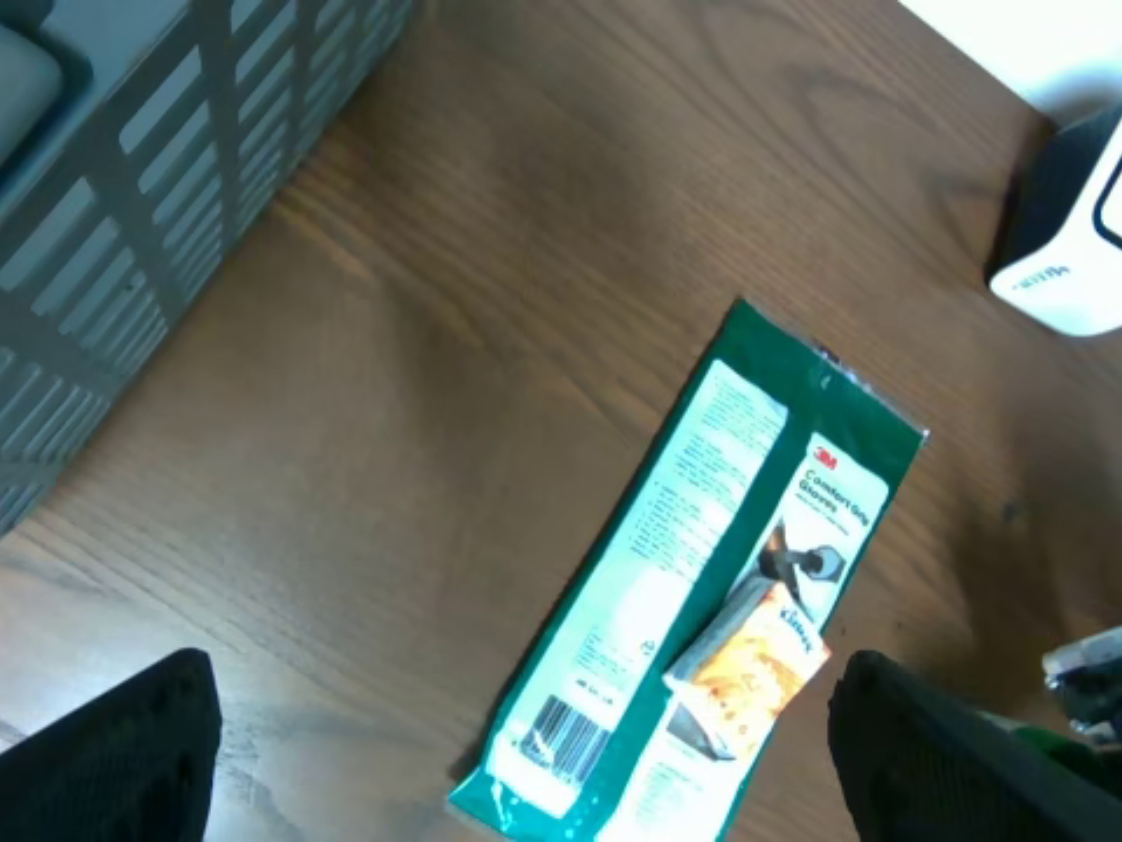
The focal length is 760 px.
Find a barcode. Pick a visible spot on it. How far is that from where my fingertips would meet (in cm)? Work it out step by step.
Where the fingertips would meet: pixel (522, 692), depth ≈ 9.5 cm
Barcode: pixel (562, 744), depth ≈ 36.0 cm
Forward = object depth - fingertip depth = 36.0 - 9.5 = 26.5 cm
Right of the fingertips ≈ 1.6 cm
Down from the fingertips ≈ 11.9 cm
Total distance = √(forward² + right² + down²) = √(26.5² + 1.6² + 11.9²) = 29.1 cm
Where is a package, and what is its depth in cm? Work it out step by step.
Location: (753, 501)
Edge pixels: (592, 550), (808, 676)
Span in the image = √((808 - 592)² + (676 - 550)²) = 250 px
True span ≈ 12.2 cm
Distance = focal length × true span / span in the image = 760 × 12.2 / 250 = 37.1 cm
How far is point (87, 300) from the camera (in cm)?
18.9
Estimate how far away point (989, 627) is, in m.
0.455
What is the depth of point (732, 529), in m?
0.398
